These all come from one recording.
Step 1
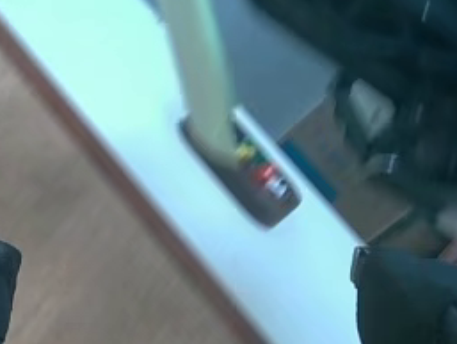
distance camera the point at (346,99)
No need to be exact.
6 inches.
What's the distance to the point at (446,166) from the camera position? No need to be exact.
Somewhere near 7 inches.
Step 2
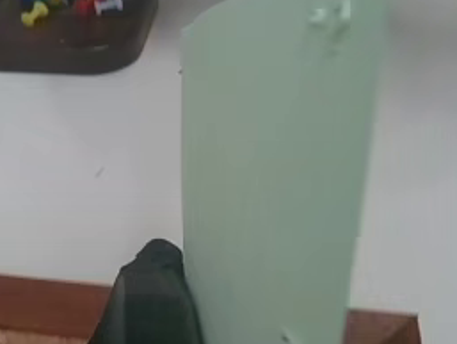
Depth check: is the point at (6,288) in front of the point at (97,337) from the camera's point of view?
no
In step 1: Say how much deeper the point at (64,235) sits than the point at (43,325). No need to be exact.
2 inches more distance.
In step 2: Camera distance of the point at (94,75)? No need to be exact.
About 13 inches.
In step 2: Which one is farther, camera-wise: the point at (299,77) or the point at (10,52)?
Probably the point at (10,52).
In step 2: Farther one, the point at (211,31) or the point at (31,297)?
The farther one is the point at (31,297).
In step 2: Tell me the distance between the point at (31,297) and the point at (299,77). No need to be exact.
approx 6 inches
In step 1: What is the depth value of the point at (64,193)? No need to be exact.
That's 11 inches.
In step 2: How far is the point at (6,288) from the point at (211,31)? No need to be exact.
It's about 5 inches.
